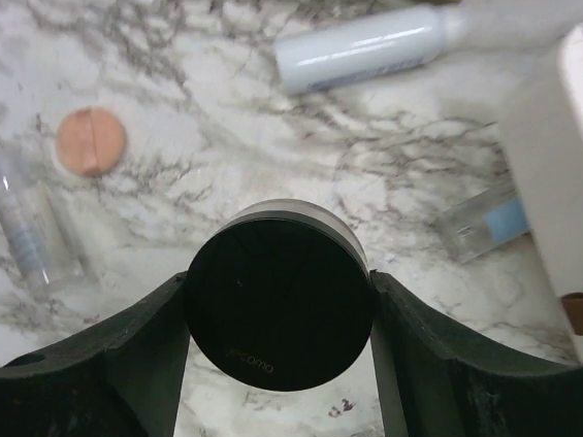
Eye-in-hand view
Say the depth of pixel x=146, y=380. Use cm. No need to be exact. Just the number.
10
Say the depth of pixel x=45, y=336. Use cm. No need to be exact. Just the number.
34
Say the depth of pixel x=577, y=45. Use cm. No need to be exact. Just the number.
18
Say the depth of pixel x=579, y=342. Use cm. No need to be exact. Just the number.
22
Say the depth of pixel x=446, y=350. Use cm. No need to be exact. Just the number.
8
